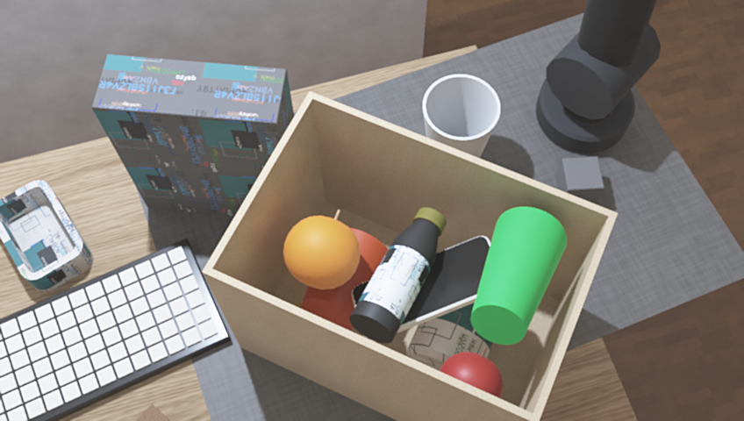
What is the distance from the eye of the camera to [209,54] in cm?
127.1

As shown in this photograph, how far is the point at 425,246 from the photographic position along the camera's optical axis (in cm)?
77.3

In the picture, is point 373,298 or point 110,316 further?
point 110,316

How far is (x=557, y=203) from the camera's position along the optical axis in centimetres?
75.0

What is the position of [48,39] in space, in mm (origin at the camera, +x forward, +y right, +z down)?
(1144, -439, -233)

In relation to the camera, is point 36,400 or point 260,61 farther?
point 260,61

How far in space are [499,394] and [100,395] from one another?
1.347 feet

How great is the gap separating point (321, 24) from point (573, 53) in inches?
19.58

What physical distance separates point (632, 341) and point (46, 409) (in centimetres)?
104.7

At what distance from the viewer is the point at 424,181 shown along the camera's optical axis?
0.827 metres

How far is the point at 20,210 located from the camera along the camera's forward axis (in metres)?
0.967

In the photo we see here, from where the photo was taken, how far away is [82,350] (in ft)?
2.920

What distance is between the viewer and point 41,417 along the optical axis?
2.830 ft

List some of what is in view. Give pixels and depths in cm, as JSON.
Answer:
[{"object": "bottle", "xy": [398, 278], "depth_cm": 75.1}]

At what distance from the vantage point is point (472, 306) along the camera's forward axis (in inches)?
33.19

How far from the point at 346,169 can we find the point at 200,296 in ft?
0.698

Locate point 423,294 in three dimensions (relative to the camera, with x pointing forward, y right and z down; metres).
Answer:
(0.782, 0.048, 0.078)

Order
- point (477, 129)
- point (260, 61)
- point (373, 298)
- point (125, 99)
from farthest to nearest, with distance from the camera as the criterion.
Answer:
point (260, 61) → point (477, 129) → point (125, 99) → point (373, 298)
